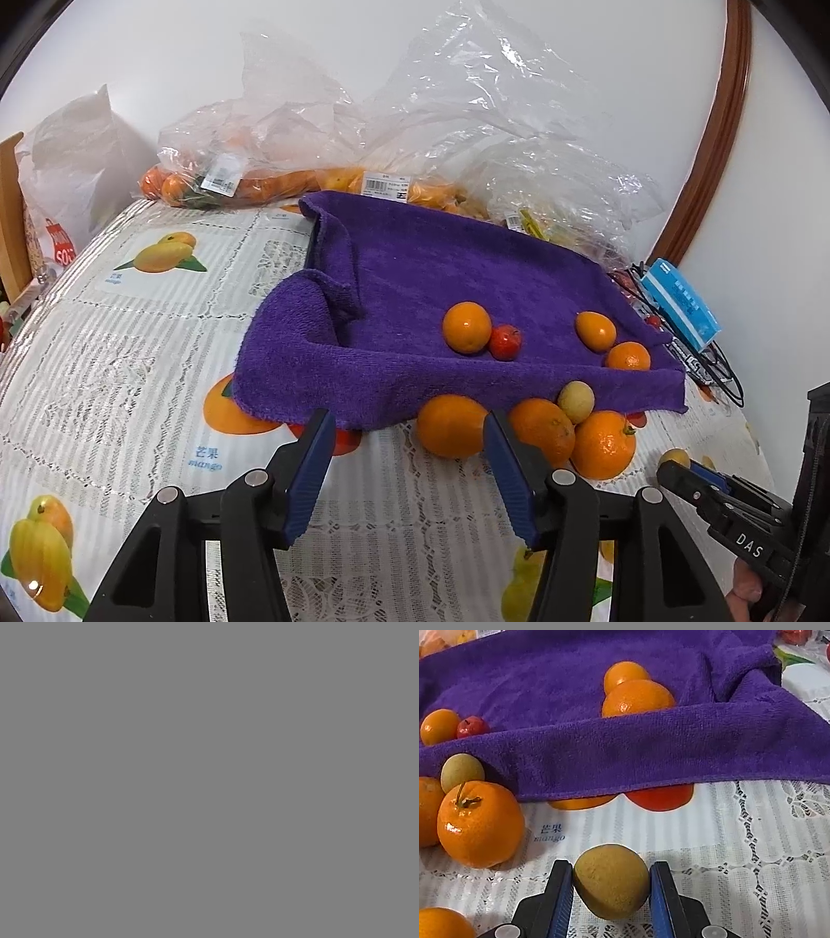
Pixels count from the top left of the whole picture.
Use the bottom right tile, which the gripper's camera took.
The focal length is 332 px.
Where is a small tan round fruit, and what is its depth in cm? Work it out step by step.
Location: (611, 887)
Edge pixels: (583, 901), (642, 860)
Size in the image = √((642 - 583)² + (901 - 860)²) = 72 px
True size ≈ 2.5 cm
Distance from the camera = focal length · true size / size in the image = 332 · 2.5 / 72 = 11.5 cm
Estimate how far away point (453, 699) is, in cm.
29.7
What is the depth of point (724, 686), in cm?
19.2
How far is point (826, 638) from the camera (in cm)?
24.2
